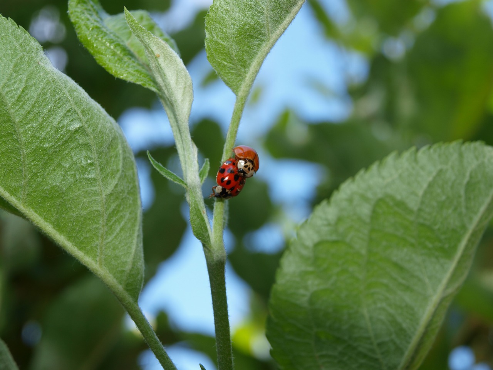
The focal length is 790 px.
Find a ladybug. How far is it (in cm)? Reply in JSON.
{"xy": [228, 180], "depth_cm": 13.0}
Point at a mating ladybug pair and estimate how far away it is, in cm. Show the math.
Position in the image: (235, 172)
Opposite edges: (217, 197), (252, 148)
Apparent size = sqrt((252 - 217)^2 + (197 - 148)^2) = 60 px
Physical size ≈ 1.0 cm
Distance = focal length * physical size / apparent size = 790 * 1.0 / 60 = 13.2 cm
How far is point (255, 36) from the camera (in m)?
0.12
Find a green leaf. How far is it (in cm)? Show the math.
Position in the image: (168, 82)
Opposite edges: (125, 8), (186, 178)
Apparent size = sqrt((186 - 125)^2 + (178 - 8)^2) = 181 px
Physical size ≈ 2.7 cm
Distance = focal length * physical size / apparent size = 790 * 2.7 / 181 = 11.8 cm
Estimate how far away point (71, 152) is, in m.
0.11
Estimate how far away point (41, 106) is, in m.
0.11
